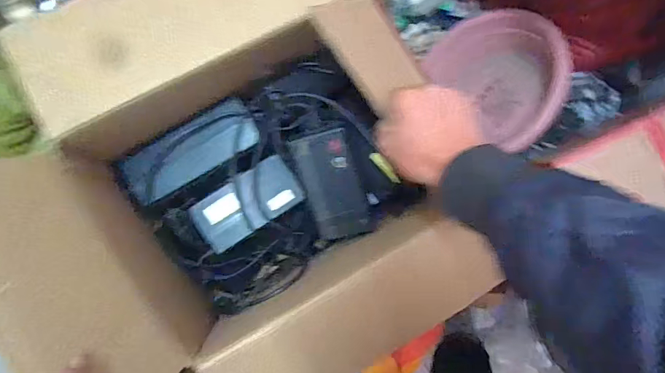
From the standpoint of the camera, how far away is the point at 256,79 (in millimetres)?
620

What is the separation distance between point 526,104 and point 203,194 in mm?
779

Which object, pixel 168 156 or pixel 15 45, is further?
pixel 168 156

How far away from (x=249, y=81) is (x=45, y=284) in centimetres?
36.1

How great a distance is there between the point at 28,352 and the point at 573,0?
4.037ft

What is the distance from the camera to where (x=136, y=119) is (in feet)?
1.90

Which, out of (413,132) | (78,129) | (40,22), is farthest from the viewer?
(78,129)

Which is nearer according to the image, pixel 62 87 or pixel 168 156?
pixel 62 87

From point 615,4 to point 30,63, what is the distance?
1102 millimetres

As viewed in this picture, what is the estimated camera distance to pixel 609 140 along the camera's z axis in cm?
66.4

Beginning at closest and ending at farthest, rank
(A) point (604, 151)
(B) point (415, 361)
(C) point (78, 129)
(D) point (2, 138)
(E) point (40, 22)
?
1. (E) point (40, 22)
2. (C) point (78, 129)
3. (D) point (2, 138)
4. (A) point (604, 151)
5. (B) point (415, 361)

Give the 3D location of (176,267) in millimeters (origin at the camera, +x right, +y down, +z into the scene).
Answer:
(-229, 119, 629)

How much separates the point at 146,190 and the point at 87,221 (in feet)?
0.44

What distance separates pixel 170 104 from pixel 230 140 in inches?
3.73

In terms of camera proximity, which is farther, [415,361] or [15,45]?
[415,361]

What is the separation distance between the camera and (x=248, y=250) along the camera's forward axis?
0.66 metres

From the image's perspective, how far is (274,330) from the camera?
0.52 metres

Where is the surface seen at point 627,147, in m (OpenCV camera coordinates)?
(0.442, -0.058, 0.643)

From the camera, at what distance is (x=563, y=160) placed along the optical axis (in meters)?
0.69

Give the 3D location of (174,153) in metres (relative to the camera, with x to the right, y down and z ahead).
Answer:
(-0.229, -0.048, 0.624)

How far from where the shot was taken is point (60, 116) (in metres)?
0.49

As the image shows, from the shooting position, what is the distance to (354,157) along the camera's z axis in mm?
606

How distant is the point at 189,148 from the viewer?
628 mm
